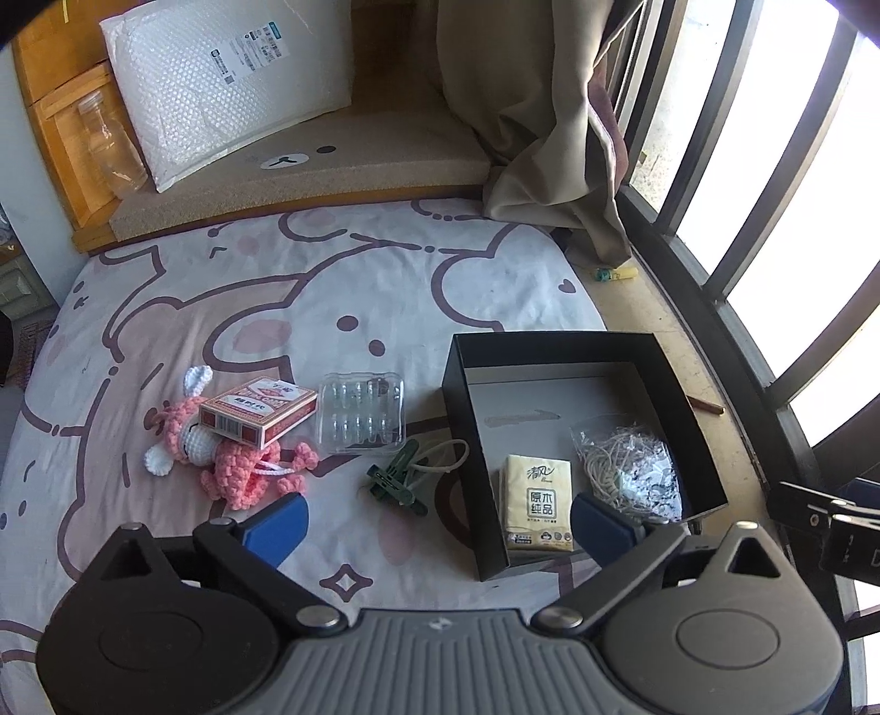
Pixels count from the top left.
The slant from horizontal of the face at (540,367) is 83°.
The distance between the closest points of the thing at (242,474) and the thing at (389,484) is 0.040 meters.
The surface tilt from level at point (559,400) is 2°.
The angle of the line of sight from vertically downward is 38°.
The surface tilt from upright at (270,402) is 51°.
